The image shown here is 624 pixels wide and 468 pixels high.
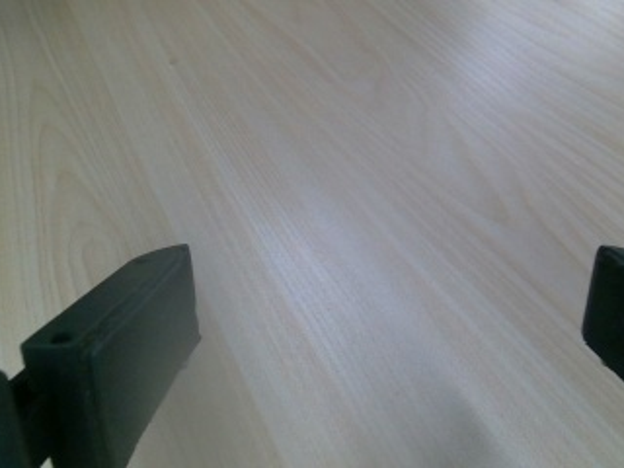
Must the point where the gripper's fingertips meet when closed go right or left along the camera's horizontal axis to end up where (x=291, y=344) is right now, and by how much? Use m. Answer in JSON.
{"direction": "left", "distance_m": 0.027}

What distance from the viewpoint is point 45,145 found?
0.24 metres

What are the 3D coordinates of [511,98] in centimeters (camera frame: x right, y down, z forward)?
(11.4, -7.7, 23.1)

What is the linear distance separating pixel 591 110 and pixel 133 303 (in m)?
0.25

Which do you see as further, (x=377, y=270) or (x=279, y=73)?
(x=279, y=73)

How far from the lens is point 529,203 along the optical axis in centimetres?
19.1

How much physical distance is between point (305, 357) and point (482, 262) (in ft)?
0.28

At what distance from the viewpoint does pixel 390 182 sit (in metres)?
0.21

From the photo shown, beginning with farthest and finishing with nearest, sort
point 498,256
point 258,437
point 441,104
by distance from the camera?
1. point 441,104
2. point 498,256
3. point 258,437

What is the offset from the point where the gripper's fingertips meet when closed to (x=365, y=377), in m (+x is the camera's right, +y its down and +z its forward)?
(0.001, 0.046, 0.044)

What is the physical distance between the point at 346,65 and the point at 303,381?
19.0 cm

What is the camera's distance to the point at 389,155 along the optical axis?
0.707ft

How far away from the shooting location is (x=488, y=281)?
171 mm

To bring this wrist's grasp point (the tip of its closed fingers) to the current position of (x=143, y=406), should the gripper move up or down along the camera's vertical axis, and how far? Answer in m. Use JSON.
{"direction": "down", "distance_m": 0.022}

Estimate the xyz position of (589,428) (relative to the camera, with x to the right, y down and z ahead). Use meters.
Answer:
(0.096, 0.067, 0.137)

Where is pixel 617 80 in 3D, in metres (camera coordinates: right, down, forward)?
(0.179, -0.090, 0.232)

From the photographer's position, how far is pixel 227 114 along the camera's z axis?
0.24 metres

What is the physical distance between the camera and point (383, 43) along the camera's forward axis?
27.0 cm

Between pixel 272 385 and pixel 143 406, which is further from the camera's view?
pixel 272 385

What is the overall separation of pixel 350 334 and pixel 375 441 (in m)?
0.04

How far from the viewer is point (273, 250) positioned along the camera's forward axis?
190 millimetres

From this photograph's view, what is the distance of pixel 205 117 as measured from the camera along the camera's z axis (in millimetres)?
244

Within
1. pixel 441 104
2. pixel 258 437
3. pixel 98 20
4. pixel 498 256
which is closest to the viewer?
pixel 258 437

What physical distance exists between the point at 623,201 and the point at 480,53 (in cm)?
12.7

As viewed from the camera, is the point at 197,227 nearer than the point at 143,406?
No

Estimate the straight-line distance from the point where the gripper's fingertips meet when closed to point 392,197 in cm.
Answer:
9.4

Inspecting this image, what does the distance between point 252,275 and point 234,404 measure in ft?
0.17
